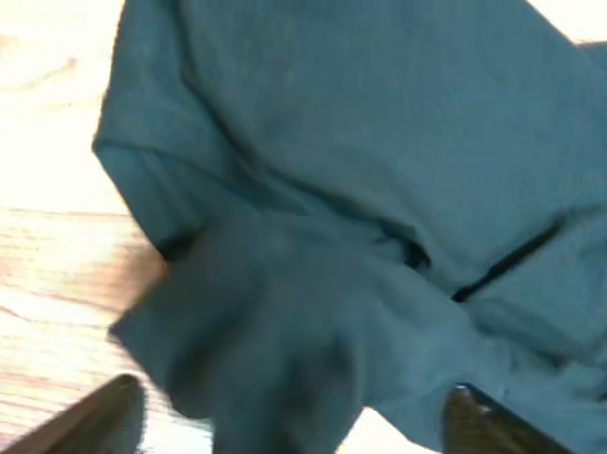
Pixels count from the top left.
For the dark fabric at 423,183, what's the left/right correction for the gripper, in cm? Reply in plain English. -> With respect to the gripper tips, the lateral displacement of the dark fabric at 423,183 is 7.5 cm to the right.
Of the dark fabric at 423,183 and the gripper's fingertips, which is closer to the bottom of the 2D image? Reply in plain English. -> The gripper's fingertips are nearer the bottom of the 2D image than the dark fabric at 423,183.
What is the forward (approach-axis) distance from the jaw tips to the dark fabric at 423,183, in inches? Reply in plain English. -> Measured along the approach axis, the fingertips are short of the dark fabric at 423,183 by 7.0 in.
